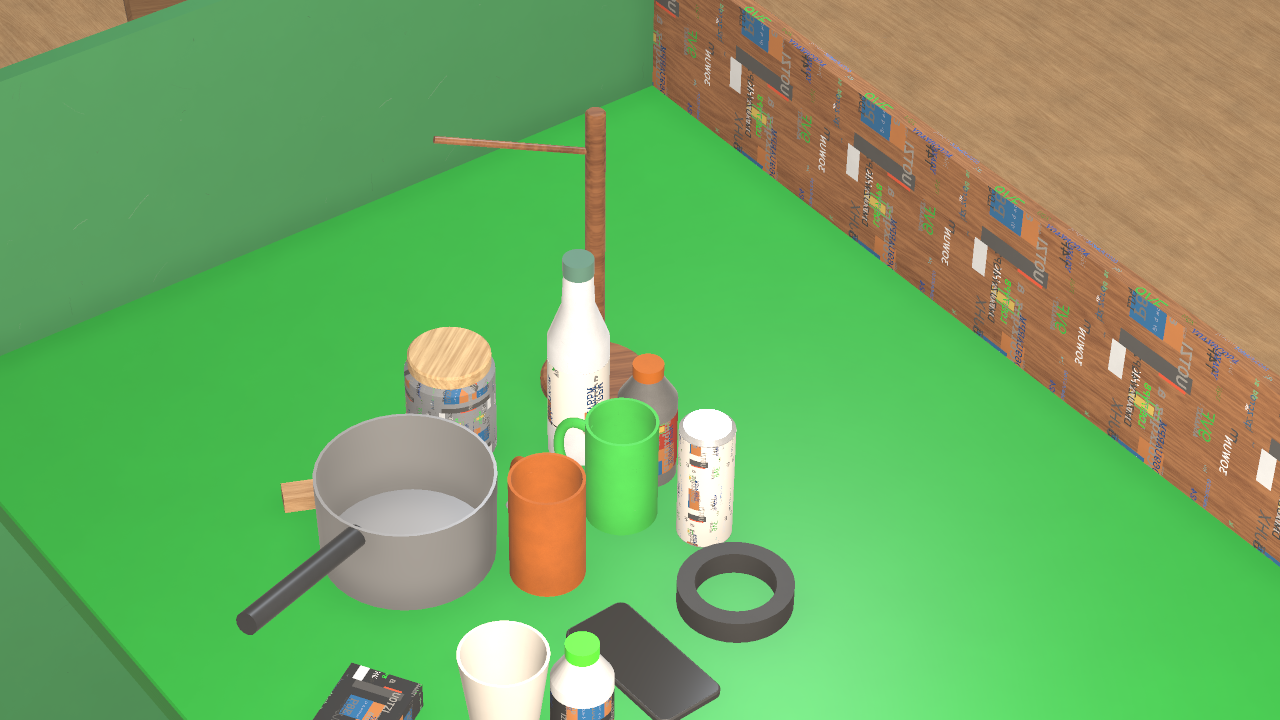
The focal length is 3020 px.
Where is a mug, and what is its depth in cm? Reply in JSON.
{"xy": [547, 523], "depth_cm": 273.4}
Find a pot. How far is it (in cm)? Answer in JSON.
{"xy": [397, 517], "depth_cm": 286.8}
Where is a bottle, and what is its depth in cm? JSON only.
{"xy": [576, 353], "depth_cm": 284.5}
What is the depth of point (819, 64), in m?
3.144
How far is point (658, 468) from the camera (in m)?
2.897
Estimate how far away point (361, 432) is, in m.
2.837
